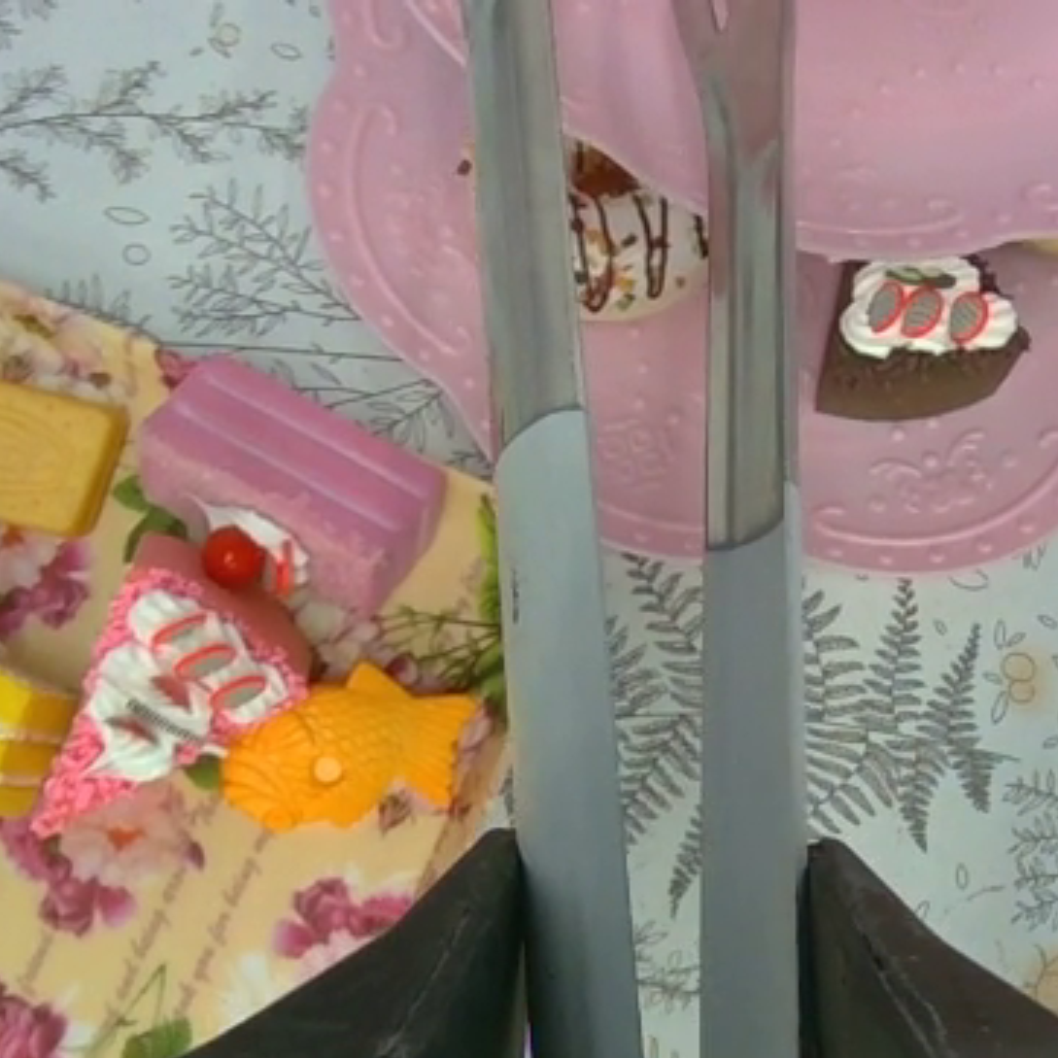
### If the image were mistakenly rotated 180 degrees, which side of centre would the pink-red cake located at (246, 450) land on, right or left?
Right.

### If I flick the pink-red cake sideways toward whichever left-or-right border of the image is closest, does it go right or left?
Left.

